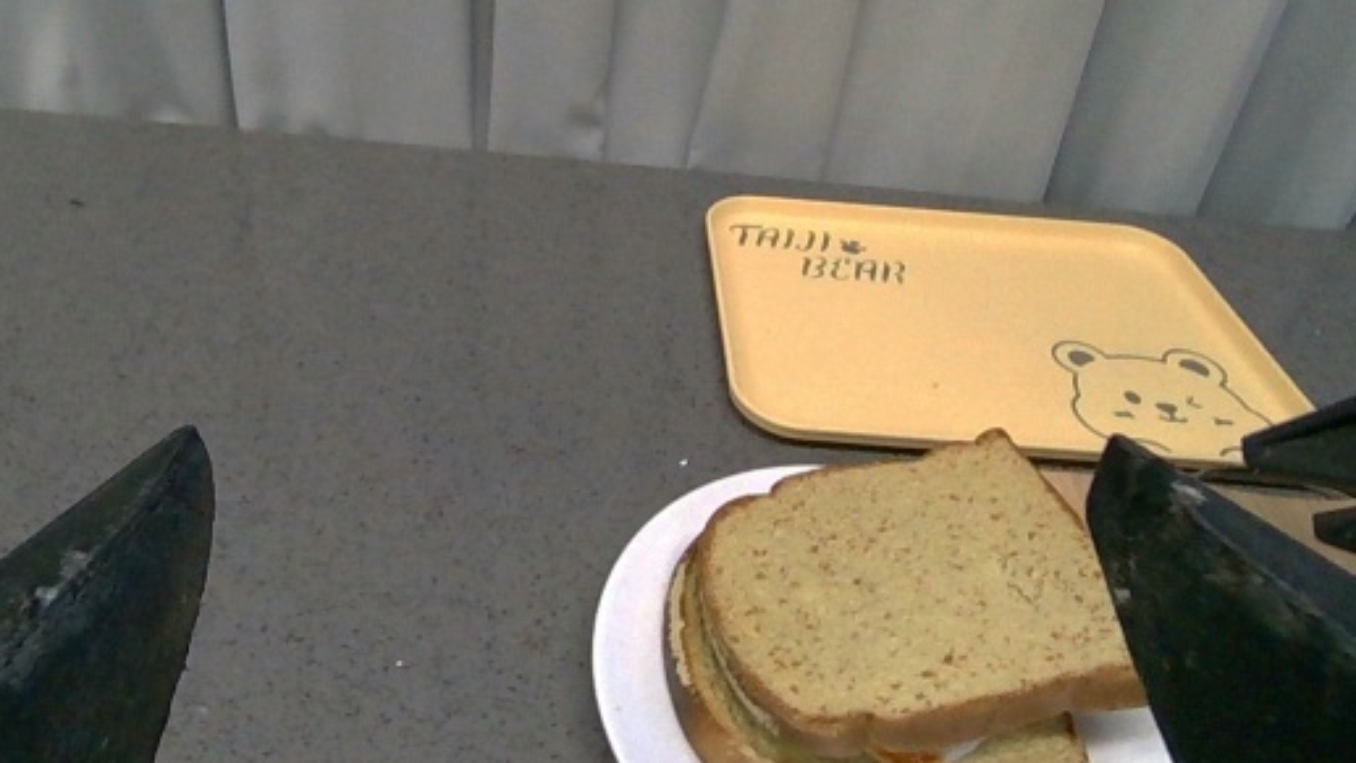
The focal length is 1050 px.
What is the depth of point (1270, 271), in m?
0.692
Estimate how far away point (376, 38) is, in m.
0.721
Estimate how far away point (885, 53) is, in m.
0.696
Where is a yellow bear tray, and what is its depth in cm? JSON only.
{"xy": [890, 326], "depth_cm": 60.7}
